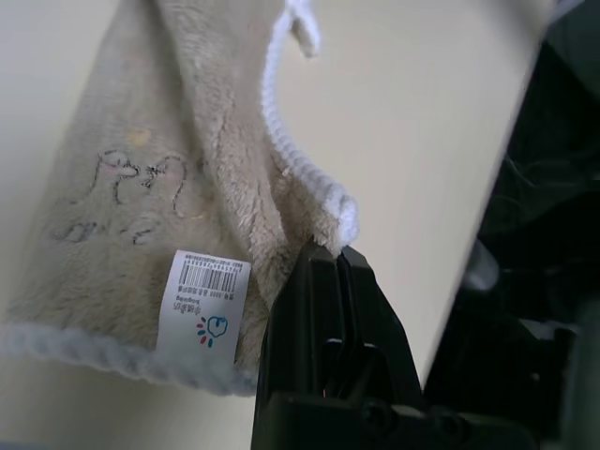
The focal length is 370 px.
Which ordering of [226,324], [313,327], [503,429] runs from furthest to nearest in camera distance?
1. [226,324]
2. [313,327]
3. [503,429]

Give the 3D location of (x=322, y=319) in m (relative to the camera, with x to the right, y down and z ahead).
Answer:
(0.006, 0.024, 0.096)

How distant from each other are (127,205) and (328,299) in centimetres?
11.7

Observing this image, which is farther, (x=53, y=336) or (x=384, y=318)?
(x=53, y=336)

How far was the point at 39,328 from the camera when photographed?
15.2cm

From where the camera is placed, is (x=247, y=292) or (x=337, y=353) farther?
(x=247, y=292)

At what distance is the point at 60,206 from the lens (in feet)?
0.559

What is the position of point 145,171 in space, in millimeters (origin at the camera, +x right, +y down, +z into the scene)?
(-75, -27, 179)

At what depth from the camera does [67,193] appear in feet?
0.565

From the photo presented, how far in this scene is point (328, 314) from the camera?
9.8 centimetres

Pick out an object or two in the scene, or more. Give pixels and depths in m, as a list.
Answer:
- small white label (203, 295): 0.139 m
- towel (160, 159): 0.181 m
- barcode (212, 279): 0.140 m
- small blue heart-shaped logo (212, 329): 0.139 m

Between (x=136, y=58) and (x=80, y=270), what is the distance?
114 millimetres

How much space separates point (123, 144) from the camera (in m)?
0.181

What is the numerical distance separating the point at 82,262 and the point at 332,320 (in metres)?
0.123

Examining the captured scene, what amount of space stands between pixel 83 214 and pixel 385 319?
0.144m

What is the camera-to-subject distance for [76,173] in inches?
6.89

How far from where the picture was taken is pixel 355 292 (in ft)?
0.360

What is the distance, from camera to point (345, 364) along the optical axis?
9.6cm
